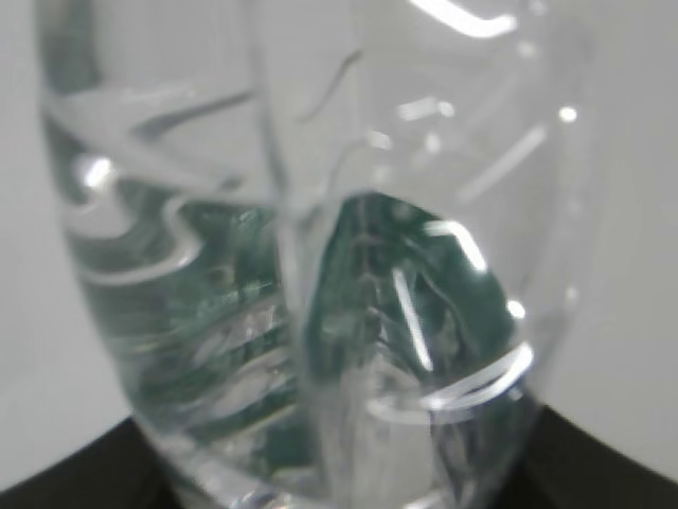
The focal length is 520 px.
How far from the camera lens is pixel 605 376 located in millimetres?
295

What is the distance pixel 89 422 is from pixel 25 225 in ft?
0.446

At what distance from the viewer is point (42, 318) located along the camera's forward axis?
32.8 cm

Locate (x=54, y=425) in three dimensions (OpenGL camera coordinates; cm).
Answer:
(-18.0, -11.9, -32.8)

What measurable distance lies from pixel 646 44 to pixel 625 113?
0.041m

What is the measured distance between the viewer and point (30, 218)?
1.059 feet

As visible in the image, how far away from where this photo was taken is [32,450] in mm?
313

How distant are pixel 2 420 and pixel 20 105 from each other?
0.184m

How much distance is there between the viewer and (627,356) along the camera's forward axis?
0.291 meters

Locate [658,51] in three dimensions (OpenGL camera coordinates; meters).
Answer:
(0.180, 0.105, -0.297)

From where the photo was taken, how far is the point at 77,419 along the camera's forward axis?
1.117ft

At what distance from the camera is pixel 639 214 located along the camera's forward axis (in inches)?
11.62

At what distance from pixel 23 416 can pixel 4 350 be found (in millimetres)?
42

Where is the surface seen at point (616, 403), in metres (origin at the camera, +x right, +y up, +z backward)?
(0.152, -0.093, -0.291)

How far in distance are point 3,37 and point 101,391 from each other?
23.3 centimetres

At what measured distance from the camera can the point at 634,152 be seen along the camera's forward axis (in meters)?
0.300

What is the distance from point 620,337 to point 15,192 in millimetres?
359

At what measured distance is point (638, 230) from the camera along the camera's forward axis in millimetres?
295
